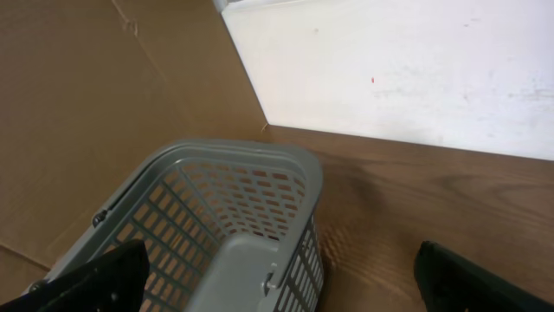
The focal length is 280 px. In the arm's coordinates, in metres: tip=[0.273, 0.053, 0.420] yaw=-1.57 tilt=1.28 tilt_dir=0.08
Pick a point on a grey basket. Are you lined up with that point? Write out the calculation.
Grey basket: pixel (216, 200)
Spot straight below the gripper: below the image
Error right in the image ≈ -0.201 m
Error up in the image ≈ 0.278 m
Image right, in the arm's axes = (cos(yaw), sin(yaw)) = (cos(-1.57), sin(-1.57)) = (0.001, -1.000)
Image up, in the arm's axes = (-sin(yaw), cos(yaw)) = (1.000, 0.001)
Move = error right × image right + error up × image up = -0.201 × (0.001, -1.000) + 0.278 × (1.000, 0.001) = (0.278, 0.201) m
New position = tip + move = (0.273, 0.053) + (0.278, 0.201) = (0.551, 0.254) m
Length of the move = √(0.278² + 0.201²) = 0.343 m
Lined up (within 0.02 m)? 0.343 ≥ 0.02, so no
